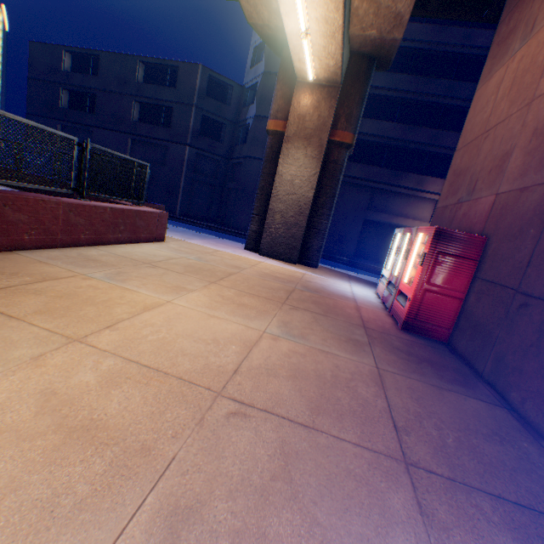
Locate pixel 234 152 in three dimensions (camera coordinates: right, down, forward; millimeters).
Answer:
(-3272, -10332, 23531)

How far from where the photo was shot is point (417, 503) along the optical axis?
5.67 ft

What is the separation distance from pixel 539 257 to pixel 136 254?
7095 millimetres

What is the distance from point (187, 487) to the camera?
4.93 feet

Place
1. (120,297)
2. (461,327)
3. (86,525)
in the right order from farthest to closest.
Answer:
(461,327) → (120,297) → (86,525)

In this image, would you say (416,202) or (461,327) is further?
(416,202)

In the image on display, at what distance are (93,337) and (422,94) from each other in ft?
75.7

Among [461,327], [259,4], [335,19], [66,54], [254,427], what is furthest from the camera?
[66,54]

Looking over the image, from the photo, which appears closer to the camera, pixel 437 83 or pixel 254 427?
pixel 254 427

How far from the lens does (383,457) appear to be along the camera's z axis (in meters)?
2.03

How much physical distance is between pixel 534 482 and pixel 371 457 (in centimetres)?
136

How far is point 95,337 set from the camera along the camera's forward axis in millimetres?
2686

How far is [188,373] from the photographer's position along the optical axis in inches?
97.3

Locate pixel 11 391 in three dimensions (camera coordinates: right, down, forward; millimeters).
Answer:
(-1773, 813, 1851)

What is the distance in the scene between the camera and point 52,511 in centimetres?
126

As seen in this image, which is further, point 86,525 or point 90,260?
point 90,260

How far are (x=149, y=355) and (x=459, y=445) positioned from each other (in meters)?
2.90

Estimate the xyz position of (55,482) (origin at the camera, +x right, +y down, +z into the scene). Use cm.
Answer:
(-110, 107, 138)

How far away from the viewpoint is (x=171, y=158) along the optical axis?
74.4ft

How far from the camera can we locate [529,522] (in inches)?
70.2

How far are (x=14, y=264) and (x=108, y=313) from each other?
210 cm

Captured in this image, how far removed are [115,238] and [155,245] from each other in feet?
4.22

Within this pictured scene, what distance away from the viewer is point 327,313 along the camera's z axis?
17.2ft
